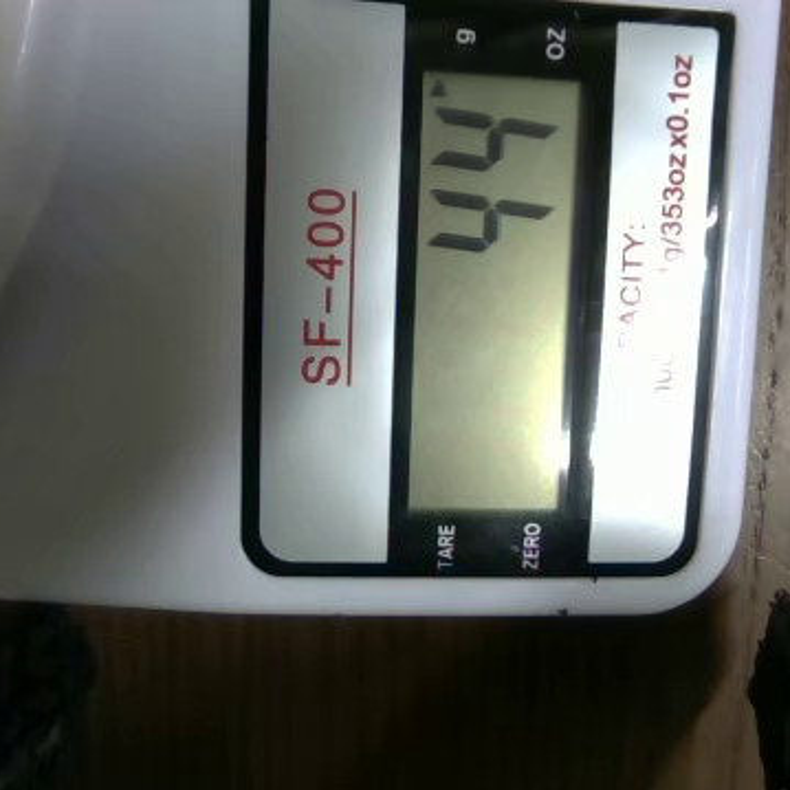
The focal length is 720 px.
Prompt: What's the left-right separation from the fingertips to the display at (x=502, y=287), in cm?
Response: Best guess: 1.0 centimetres to the right.

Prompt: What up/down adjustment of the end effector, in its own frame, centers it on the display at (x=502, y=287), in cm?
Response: It's 4.6 centimetres up in the gripper's frame.

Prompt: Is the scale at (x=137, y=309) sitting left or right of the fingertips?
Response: Confirmed: left.

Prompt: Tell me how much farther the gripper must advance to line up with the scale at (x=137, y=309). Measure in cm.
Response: The scale at (x=137, y=309) is 1.1 centimetres ahead.

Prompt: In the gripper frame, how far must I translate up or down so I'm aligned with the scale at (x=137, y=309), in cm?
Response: Shift 4.4 centimetres up.

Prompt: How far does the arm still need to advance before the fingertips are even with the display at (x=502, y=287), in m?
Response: About 0.013 metres, forward only.

